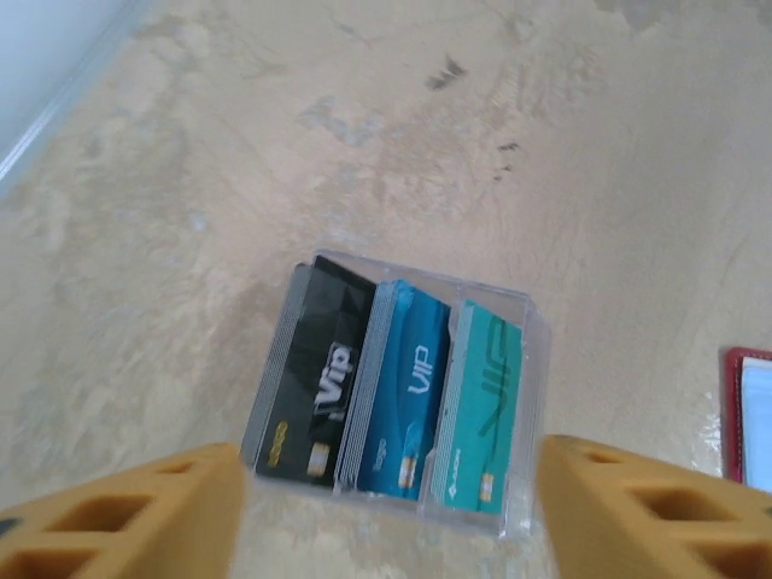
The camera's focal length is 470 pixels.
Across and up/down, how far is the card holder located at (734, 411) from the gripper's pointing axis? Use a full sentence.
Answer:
To line the gripper up with the card holder located at (734, 411) in its own frame, it should move 6.6 inches right and 3.2 inches down.
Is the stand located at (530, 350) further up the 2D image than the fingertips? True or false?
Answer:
True.
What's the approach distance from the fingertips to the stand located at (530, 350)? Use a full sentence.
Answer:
The gripper's remaining advance to be level with the stand located at (530, 350) is 5.0 inches.
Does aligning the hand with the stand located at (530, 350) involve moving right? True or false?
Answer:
true
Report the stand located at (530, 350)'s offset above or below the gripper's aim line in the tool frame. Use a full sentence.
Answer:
The gripper's vertical error to the stand located at (530, 350), expressed in its own frame, is 2.3 inches down.
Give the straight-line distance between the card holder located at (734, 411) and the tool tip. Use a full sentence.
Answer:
The separation between the fingertips and the card holder located at (734, 411) measures 8.5 inches.
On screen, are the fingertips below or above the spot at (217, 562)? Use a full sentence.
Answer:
The fingertips appear above the spot at (217, 562) in the photo.
